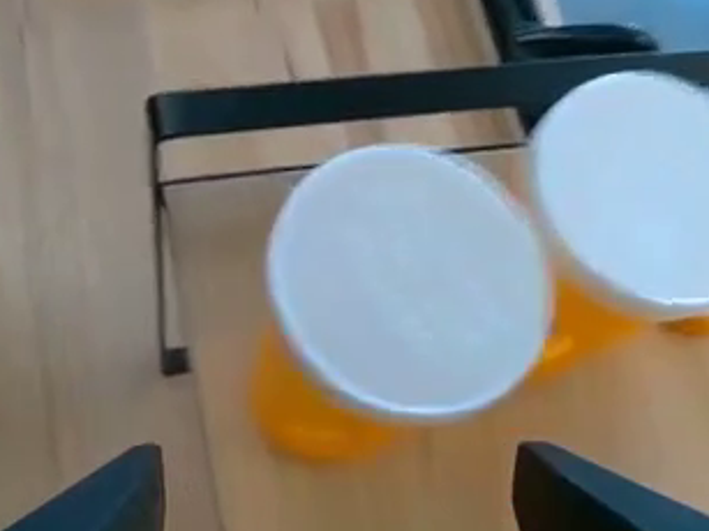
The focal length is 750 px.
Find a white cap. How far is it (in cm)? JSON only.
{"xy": [407, 271], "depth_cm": 11.5}
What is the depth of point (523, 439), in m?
0.18
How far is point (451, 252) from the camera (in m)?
0.12
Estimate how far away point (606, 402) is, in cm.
18.4
